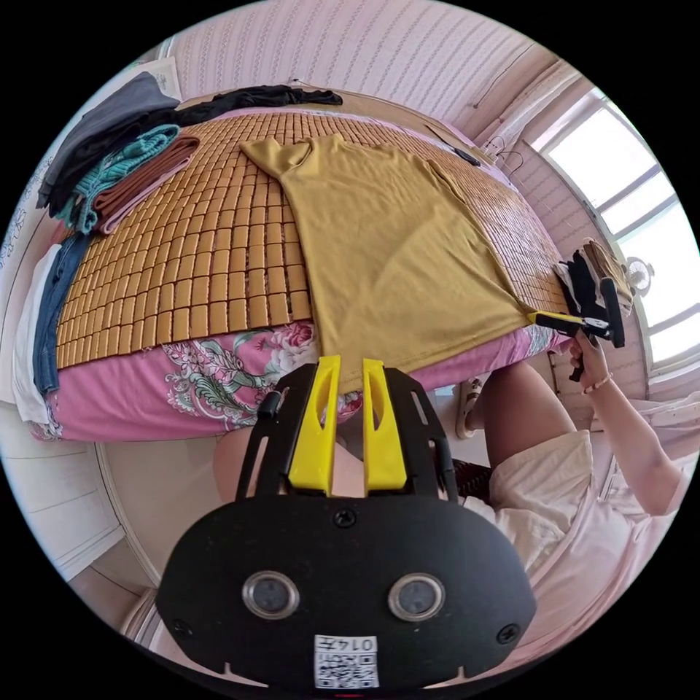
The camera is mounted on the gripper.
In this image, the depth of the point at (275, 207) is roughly 293 mm.
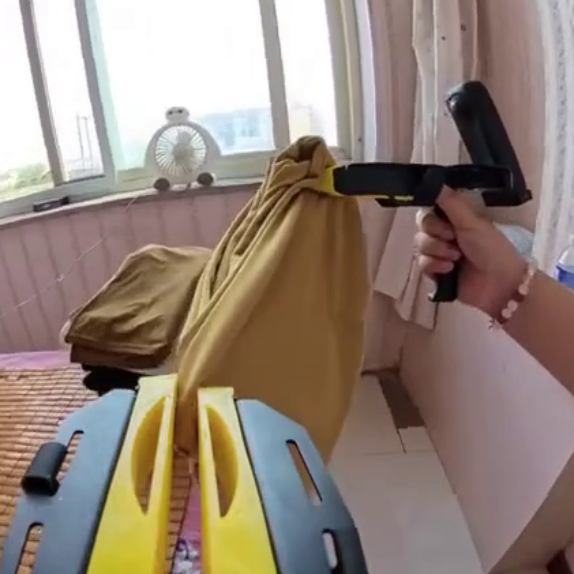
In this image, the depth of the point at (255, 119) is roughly 1725 mm.
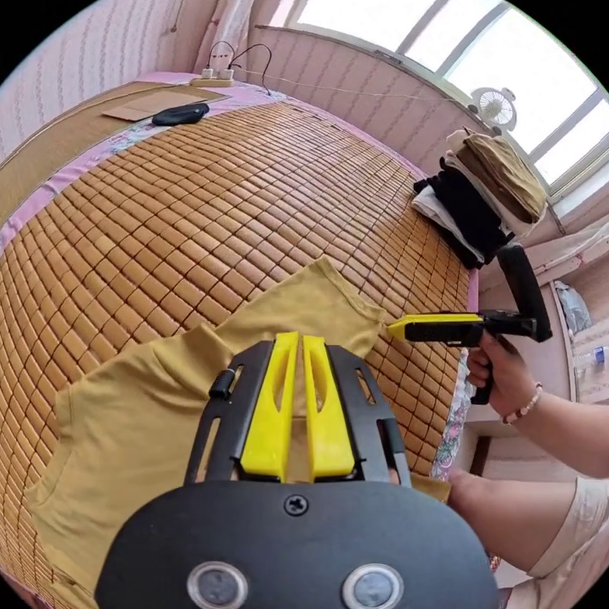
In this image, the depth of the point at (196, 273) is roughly 301 mm.
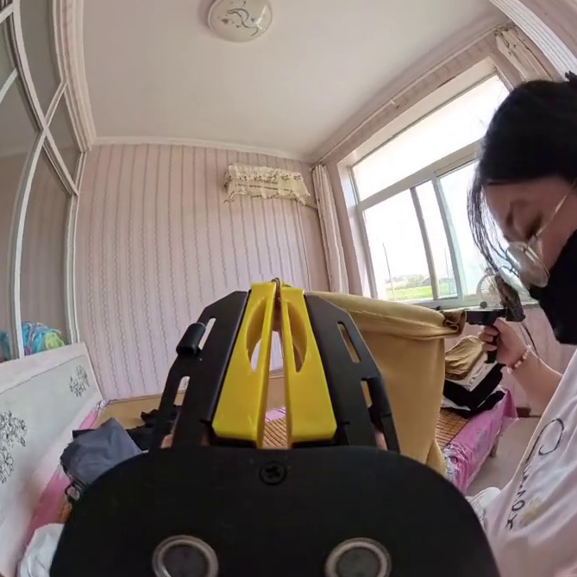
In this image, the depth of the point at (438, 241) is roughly 2344 mm.
